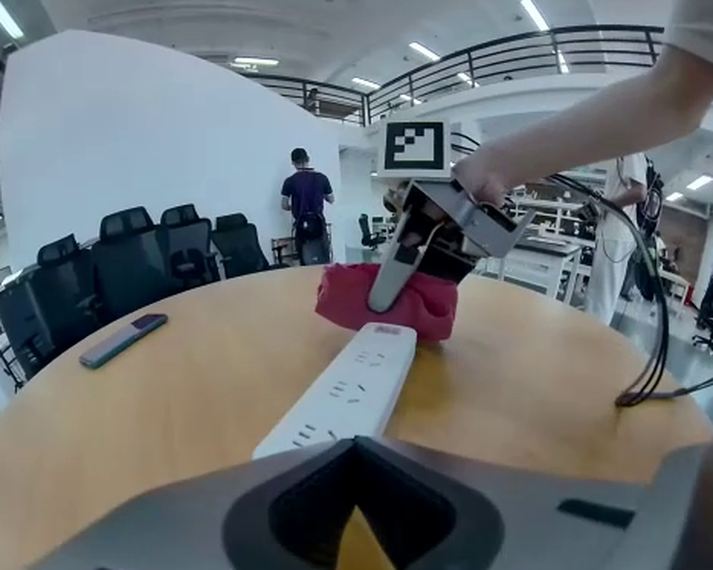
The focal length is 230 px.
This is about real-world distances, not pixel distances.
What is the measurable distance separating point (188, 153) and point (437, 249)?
282.7 centimetres

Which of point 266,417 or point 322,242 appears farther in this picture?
point 322,242

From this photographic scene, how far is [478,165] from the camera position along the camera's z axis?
19.7cm

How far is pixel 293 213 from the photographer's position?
2.379 meters

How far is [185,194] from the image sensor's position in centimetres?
202.5

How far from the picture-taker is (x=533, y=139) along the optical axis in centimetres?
17.4

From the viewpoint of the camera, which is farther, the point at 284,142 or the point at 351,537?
the point at 284,142

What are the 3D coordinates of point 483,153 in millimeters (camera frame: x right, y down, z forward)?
(119, -129, 196)

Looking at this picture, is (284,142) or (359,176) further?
(359,176)

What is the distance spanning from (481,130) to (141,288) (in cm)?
503.5

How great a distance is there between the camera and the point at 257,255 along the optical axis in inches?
95.62

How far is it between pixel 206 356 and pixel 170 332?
0.149m

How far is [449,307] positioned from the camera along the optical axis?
22.7cm

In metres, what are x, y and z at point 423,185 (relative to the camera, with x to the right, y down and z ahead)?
(0.057, -0.087, 0.194)

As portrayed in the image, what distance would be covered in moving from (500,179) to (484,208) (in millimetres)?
32

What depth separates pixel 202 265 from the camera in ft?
6.057

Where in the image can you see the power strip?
[341,393]

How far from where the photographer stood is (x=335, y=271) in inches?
9.74
